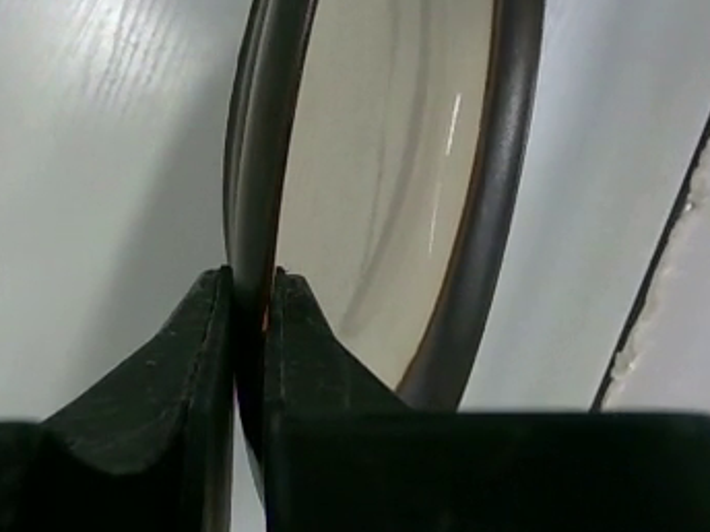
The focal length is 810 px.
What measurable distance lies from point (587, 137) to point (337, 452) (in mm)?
407

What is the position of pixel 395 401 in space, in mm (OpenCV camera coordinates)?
(4, 15, 92)

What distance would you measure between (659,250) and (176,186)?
25.4cm

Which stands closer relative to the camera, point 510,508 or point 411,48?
point 510,508

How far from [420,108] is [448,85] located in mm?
16

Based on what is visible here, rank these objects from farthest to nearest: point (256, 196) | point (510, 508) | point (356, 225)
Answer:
point (356, 225), point (256, 196), point (510, 508)

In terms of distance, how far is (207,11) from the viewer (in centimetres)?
35.3

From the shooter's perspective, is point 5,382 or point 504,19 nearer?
point 504,19

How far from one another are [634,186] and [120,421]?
1.278 ft

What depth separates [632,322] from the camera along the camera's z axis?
17.07 inches

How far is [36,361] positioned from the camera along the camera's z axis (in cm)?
34.6

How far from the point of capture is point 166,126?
0.353 meters

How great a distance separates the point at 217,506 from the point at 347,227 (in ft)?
0.359

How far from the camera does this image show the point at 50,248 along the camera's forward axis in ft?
1.127

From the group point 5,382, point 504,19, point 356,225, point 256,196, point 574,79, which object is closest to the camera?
point 256,196

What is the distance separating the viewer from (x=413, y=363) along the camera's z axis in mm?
223

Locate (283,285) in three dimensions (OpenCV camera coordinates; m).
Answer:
(-0.012, 0.003, 0.137)

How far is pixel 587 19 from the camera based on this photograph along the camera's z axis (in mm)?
411

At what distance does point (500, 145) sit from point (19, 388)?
233 mm

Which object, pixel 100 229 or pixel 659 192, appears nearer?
pixel 100 229

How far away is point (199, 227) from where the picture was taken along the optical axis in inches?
14.27

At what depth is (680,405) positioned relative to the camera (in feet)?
1.459

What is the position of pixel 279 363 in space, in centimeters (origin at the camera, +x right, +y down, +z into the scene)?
(-0.9, 1.2, 10.1)
